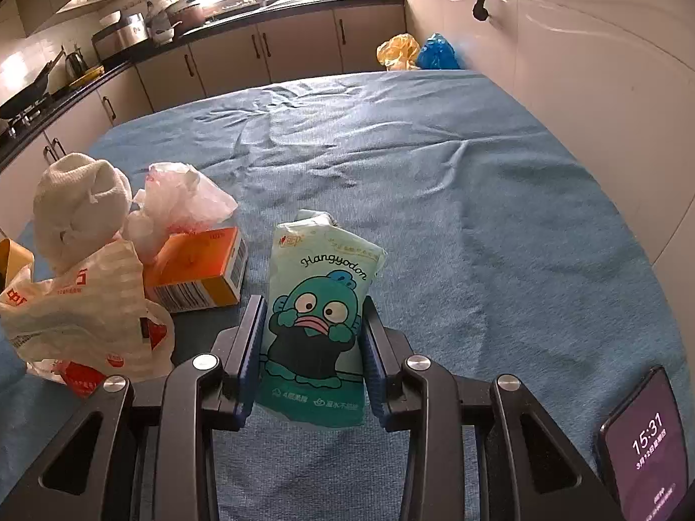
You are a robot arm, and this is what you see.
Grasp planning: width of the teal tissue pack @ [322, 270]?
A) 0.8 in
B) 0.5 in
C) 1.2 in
C
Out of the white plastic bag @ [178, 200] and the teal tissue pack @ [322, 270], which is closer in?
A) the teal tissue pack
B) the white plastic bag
A
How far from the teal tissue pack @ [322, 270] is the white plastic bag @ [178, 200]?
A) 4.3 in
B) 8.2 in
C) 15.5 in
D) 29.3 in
A
